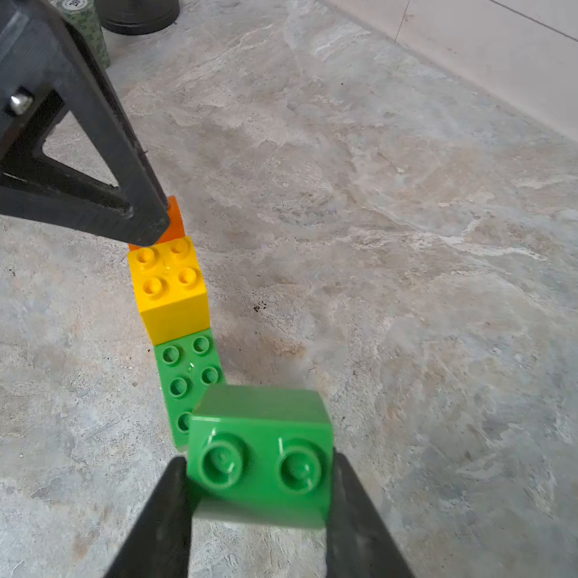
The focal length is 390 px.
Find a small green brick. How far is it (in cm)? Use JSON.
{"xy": [261, 430], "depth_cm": 8.9}
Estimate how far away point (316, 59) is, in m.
0.526
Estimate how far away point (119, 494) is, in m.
0.260
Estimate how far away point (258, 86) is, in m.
0.494
